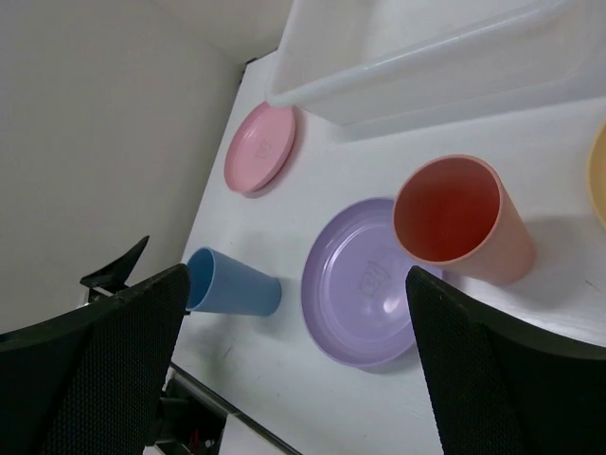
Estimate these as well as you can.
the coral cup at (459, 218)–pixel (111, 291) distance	46.0 centimeters
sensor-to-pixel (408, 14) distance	56.0 centimeters
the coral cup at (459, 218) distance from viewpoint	33.6 centimeters
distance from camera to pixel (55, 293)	71.7 centimeters
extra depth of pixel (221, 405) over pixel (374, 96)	10.8 centimeters
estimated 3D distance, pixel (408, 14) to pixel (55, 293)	80.5 centimeters
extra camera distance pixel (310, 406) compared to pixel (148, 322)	34.3 centimeters
